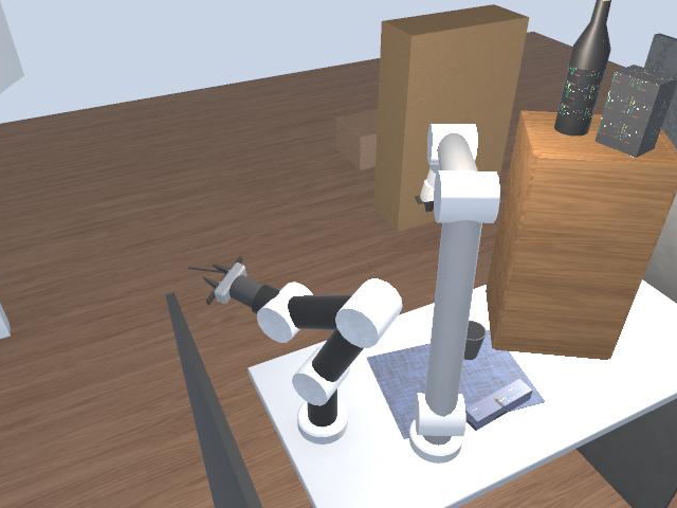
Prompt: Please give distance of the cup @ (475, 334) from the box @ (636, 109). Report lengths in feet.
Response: 2.2 ft

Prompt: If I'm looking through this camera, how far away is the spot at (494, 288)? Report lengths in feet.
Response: 5.4 ft

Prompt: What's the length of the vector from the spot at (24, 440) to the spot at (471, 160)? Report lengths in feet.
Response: 7.2 ft

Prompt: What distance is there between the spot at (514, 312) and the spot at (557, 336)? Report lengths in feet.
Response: 0.5 ft

